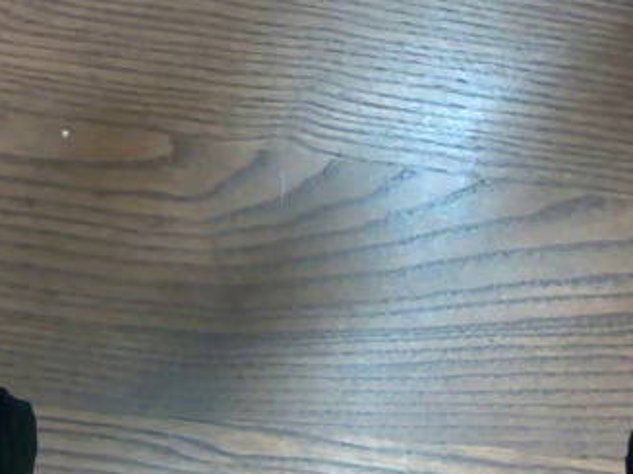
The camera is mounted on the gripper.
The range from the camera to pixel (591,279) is 276 millimetres.
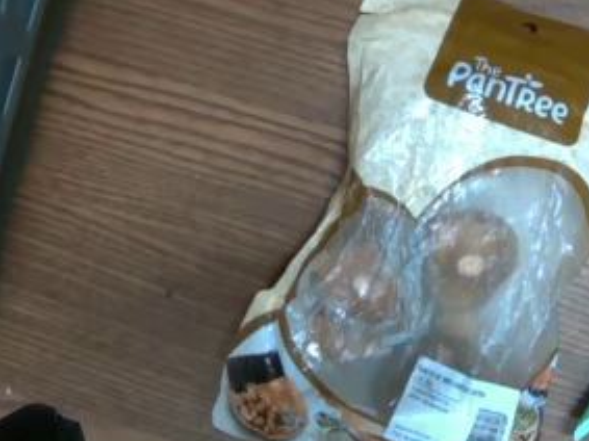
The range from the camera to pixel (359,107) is 294 millimetres.
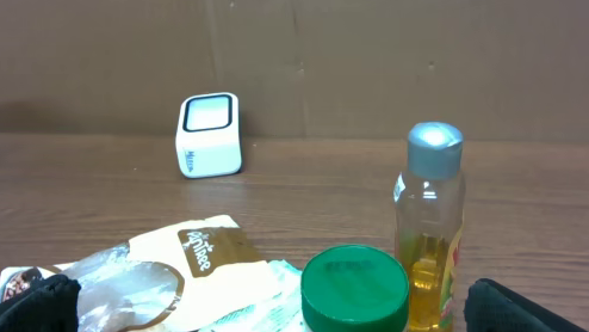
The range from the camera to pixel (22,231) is 469 millimetres.
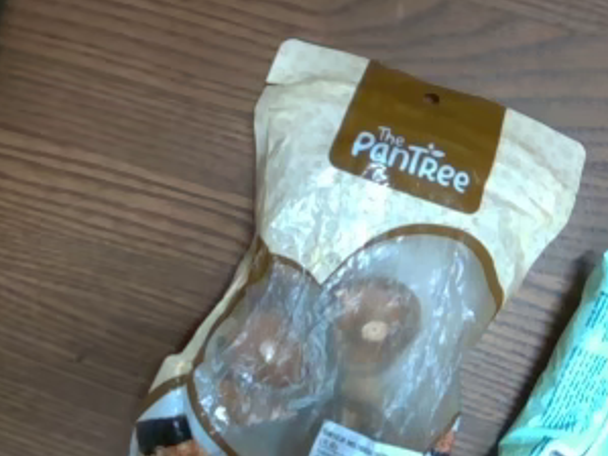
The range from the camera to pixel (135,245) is 319 millimetres.
